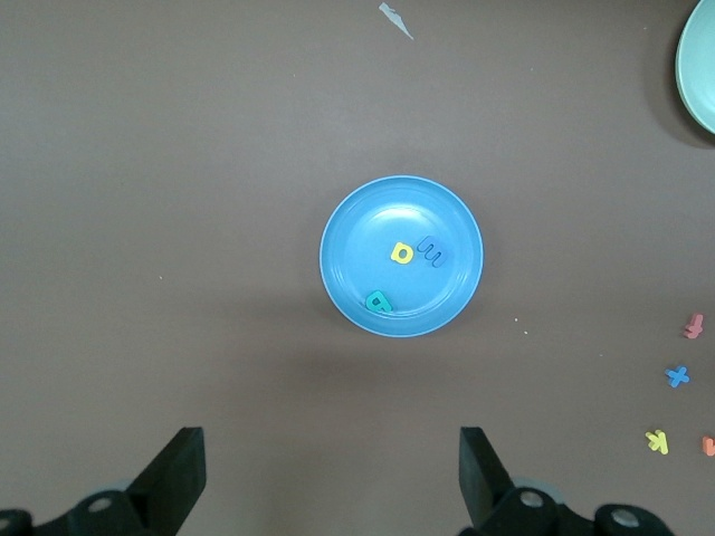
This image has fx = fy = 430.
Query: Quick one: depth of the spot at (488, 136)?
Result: 52.7 cm
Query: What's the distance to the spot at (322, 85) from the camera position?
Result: 51.8 cm
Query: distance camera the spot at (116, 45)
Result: 51.1 cm
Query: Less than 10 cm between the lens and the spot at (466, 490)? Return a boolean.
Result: False
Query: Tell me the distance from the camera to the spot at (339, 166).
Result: 53.2 cm
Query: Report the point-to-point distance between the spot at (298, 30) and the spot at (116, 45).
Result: 21.8 cm
